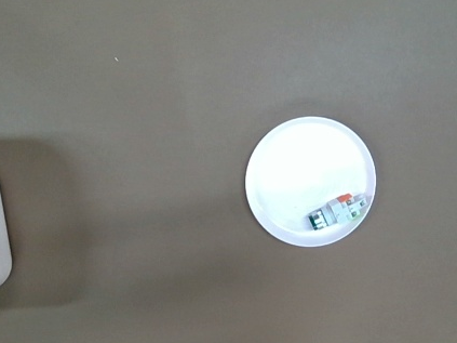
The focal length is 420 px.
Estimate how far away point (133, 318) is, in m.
0.65
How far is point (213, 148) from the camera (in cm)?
60.0
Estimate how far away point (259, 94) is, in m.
0.58
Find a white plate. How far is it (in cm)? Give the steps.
Pixel: (311, 160)
Opposite edges: (245, 181), (375, 181)
Apparent size = 375 - 245 = 130 px
Physical size ≈ 18.5 cm
Depth = focal length · physical size / apparent size = 420 · 18.5 / 130 = 59.8 cm
